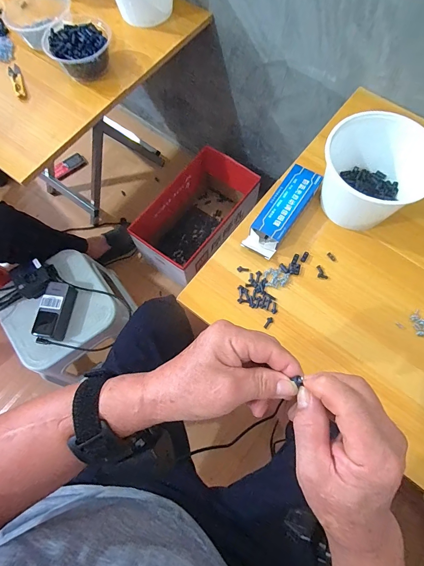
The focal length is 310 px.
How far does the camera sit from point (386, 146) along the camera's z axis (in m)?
0.51

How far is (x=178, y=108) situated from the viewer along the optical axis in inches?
44.65

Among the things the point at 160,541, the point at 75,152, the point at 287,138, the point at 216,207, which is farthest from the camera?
the point at 75,152

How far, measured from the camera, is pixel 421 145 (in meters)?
0.47

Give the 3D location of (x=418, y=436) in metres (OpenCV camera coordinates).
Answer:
(0.298, 0.221, 0.441)

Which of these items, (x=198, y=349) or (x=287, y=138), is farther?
(x=287, y=138)

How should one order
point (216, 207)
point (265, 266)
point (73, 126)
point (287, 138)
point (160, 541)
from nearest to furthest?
point (160, 541) → point (265, 266) → point (73, 126) → point (287, 138) → point (216, 207)

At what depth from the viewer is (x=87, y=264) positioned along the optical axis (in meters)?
0.85

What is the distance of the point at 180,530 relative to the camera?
1.112 ft

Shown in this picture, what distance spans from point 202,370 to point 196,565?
0.21m

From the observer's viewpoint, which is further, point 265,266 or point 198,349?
point 265,266

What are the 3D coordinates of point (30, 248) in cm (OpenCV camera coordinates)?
(-47.8, -8.8, 84.2)

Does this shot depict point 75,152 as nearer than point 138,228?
No

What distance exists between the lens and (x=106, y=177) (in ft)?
3.95

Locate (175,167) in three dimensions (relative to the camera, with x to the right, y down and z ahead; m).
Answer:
(-0.140, -0.450, 1.249)

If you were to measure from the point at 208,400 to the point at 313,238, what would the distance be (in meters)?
0.41

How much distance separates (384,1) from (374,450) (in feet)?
2.33

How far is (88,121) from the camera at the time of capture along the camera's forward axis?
67.4 centimetres

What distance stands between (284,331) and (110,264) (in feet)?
2.50

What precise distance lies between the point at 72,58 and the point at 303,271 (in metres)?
0.64

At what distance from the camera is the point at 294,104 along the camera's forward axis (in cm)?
80.3

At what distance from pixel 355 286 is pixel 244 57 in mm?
658

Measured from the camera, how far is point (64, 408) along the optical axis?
0.843ft
